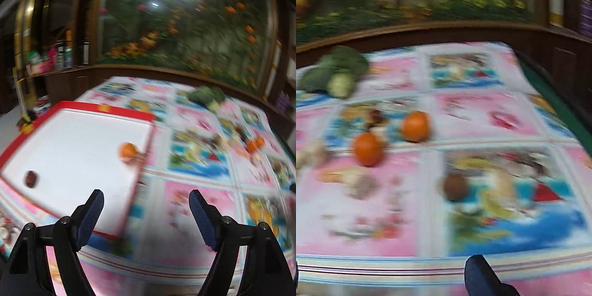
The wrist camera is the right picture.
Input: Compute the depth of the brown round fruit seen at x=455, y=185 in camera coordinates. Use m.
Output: about 0.205 m
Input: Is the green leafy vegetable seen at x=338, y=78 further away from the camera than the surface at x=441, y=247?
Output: yes
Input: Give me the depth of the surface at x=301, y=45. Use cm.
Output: about 111.0 cm
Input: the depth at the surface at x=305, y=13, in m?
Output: about 1.059 m
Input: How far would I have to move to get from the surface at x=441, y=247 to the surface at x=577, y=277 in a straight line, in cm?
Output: about 10.7 cm
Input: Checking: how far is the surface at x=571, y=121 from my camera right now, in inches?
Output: about 13.0 in
